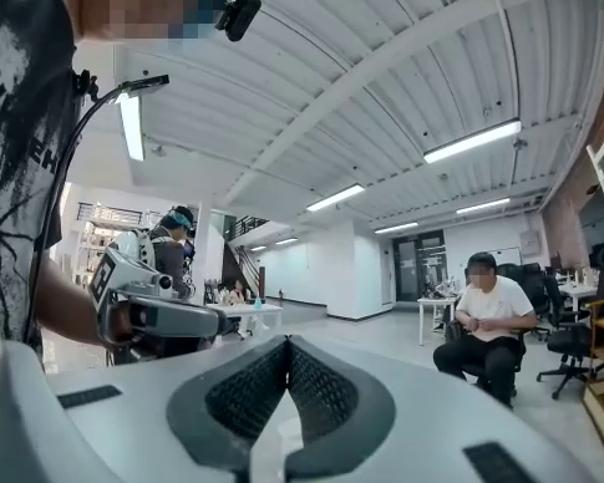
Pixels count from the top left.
[request] What's the camera depth reading for the point at <147, 157>?
(A) 1.1m
(B) 2.3m
[reply] B
[request] The point at <429, 93> is how far from the point at <366, 156>?
(A) 1.3m
(B) 0.6m
(C) 2.8m
[reply] A
[request] The point at <280, 271> or the point at <366, 156>, which one's closer?
(A) the point at <366, 156>
(B) the point at <280, 271>
[reply] A
[request] Estimate the distance from the camera to the point at <429, 93>.
(A) 1.5m
(B) 2.6m
(C) 8.5m
(D) 4.7m
[reply] A
[request] does the point at <426, 334> exceed 2m in distance from the camera
(A) Yes
(B) No
[reply] A
[request] How far does the point at <306, 179> lie from the point of view of this shot?
(A) 3.4m
(B) 2.2m
[reply] A
[request] I'd like the distance from the camera to the point at <316, 152>.
(A) 5.3m
(B) 3.7m
(C) 2.6m
(D) 1.8m
[reply] C
